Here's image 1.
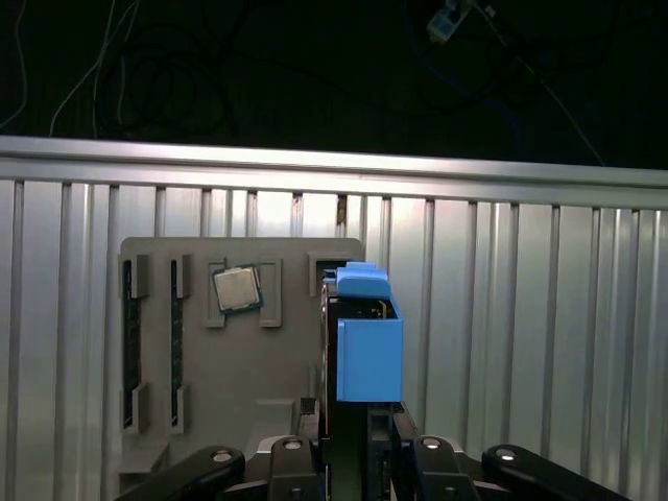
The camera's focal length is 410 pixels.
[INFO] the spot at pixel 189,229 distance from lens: 14.1 in.
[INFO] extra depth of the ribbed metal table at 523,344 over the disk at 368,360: 10.1 in.
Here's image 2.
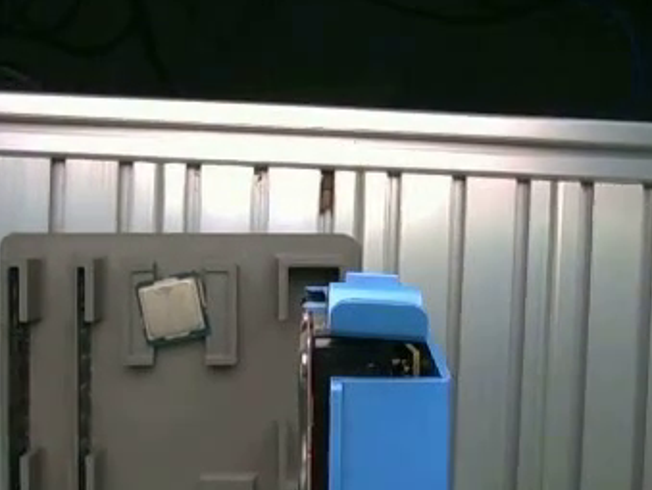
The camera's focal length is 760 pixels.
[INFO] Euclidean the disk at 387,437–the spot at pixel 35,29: 51.0 in.
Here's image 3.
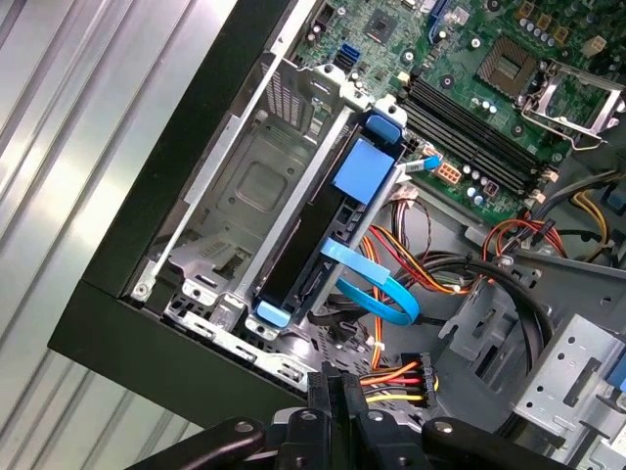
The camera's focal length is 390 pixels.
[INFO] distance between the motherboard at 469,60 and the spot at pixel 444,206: 4.9 in.
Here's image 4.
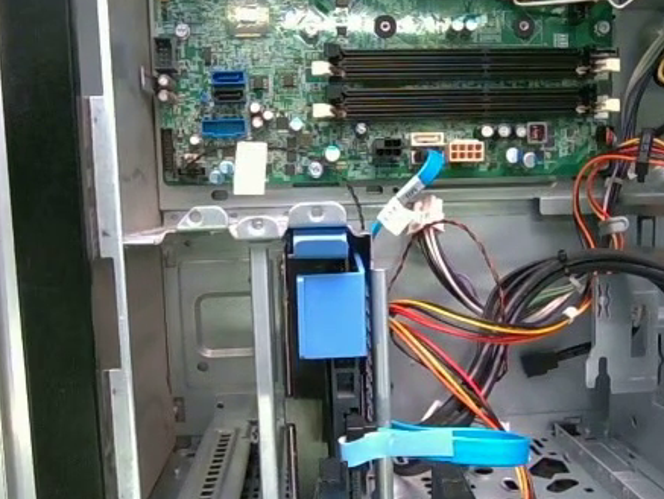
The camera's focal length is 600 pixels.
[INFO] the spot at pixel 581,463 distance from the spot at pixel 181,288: 9.1 in.
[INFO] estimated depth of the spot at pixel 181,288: 13.1 in.
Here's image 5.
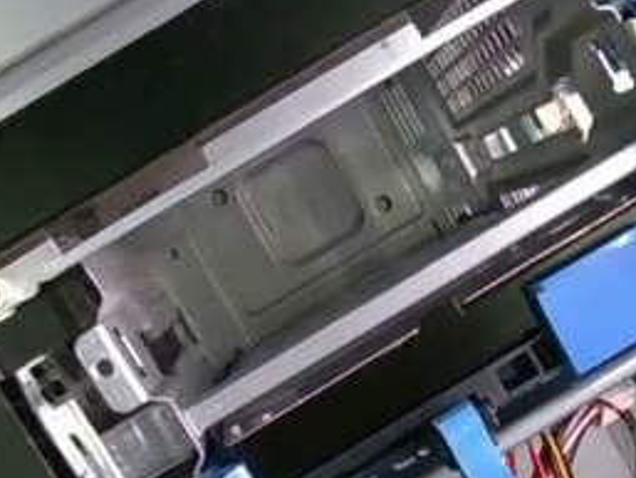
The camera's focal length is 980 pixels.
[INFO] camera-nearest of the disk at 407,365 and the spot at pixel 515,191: The disk at 407,365.
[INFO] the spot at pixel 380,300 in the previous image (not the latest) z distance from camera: 7.6 in.
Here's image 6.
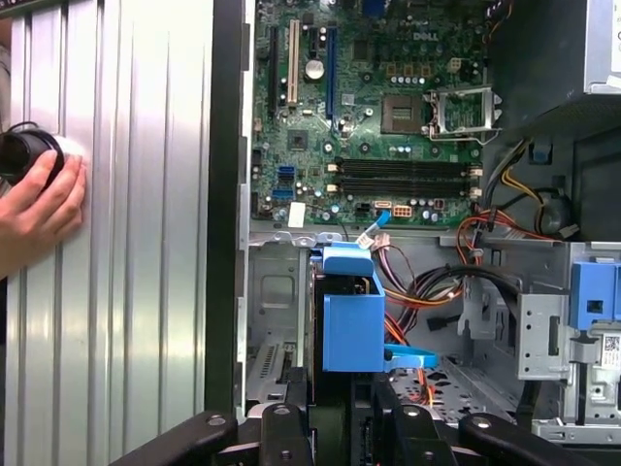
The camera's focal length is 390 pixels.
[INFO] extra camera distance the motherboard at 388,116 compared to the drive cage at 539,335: 5.5 in.
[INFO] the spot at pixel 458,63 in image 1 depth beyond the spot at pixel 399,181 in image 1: 32.6 in.
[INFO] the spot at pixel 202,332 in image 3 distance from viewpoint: 7.0 in.
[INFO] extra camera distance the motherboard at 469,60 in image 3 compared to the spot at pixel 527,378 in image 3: 4.8 in.
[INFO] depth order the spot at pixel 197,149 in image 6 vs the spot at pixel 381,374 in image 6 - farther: The spot at pixel 197,149 in image 6.
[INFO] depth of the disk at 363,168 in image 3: 7.4 in.
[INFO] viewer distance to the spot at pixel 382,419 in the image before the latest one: 7.6 in.
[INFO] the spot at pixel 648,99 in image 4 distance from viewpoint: 13.2 in.
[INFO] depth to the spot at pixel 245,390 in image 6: 10.3 in.
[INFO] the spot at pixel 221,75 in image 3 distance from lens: 6.4 in.
